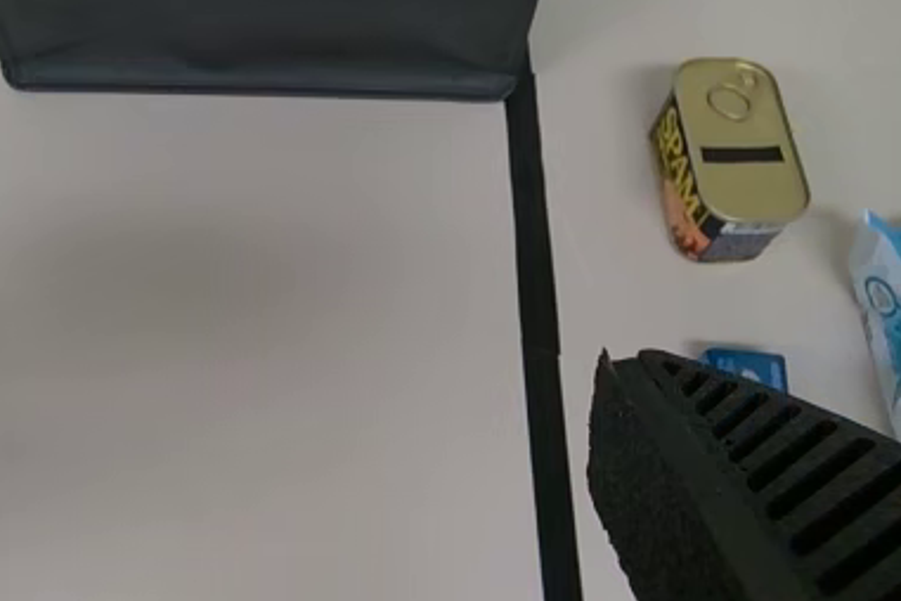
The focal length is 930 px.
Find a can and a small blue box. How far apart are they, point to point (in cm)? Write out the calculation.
Can: at (724, 145), depth ~ 47.4 cm
Small blue box: at (772, 363), depth ~ 45.2 cm
Offset across the image ~ 11.1 cm
Depth offset = 47.4 - 45.2 = 2.2 cm
Straight-line distance = sqrt(offset across the image**2 + depth offset**2) = sqrt(11.1**2 + 2.2**2) = 11.3 cm
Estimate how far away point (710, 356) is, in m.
0.461
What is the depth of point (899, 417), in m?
0.443
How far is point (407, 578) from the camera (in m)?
0.423
